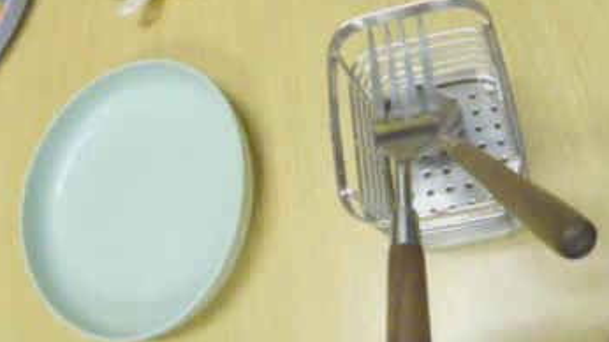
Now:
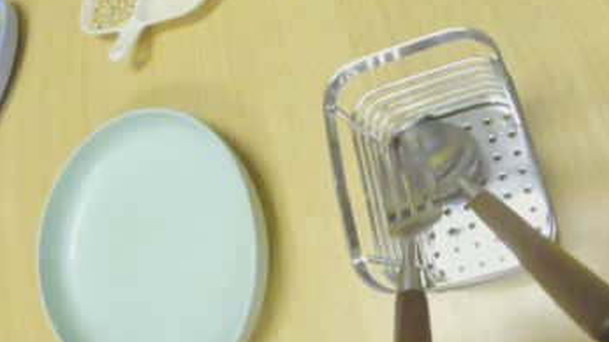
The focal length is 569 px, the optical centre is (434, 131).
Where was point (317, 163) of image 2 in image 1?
[312, 118]
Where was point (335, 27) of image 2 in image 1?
[340, 4]
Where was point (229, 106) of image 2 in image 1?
[231, 65]
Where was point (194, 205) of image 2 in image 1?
[184, 157]
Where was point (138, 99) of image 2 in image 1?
[143, 53]
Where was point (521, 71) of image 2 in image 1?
[510, 55]
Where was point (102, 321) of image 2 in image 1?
[77, 265]
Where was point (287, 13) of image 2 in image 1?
out of view
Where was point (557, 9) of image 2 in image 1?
[548, 4]
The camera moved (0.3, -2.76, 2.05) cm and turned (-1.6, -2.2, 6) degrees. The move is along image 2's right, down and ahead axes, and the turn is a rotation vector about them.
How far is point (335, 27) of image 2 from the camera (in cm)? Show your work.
Match in image 1: (340, 4)
Lens distortion: too large to triangulate
Depth by eye ≈ 36.3 cm
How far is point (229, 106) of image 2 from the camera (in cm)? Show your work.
Match in image 1: (231, 65)
Lens distortion: too large to triangulate
Depth by eye ≈ 36.5 cm
